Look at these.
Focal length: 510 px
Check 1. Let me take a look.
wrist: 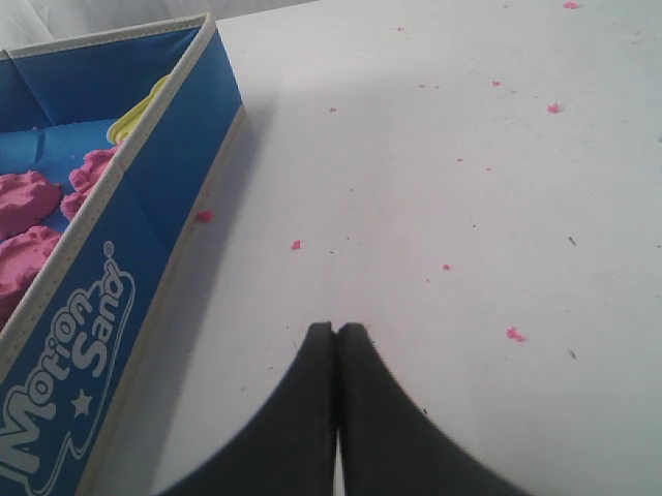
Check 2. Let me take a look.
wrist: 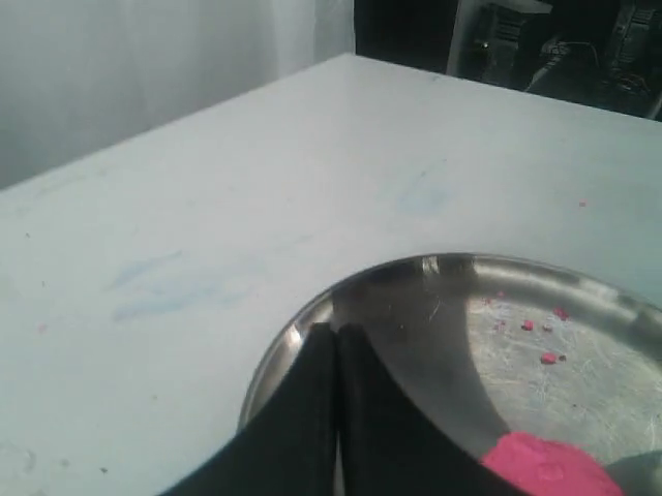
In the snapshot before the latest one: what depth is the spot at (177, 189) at 13.9 inches or so.
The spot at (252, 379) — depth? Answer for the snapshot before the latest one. Maybe 10.5 inches.
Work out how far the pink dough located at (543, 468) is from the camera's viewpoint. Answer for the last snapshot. That's 7.8 inches.
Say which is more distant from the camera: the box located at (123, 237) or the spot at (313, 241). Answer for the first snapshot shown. The spot at (313, 241), it's more distant.
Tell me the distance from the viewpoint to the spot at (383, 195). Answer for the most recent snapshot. Roughly 16.5 inches.
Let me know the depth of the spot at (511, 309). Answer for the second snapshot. It's roughly 12.0 inches from the lens.
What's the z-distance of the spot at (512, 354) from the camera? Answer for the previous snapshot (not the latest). Roughly 9.9 inches.
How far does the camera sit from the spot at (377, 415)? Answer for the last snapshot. The camera is 3.1 inches from the spot at (377, 415).
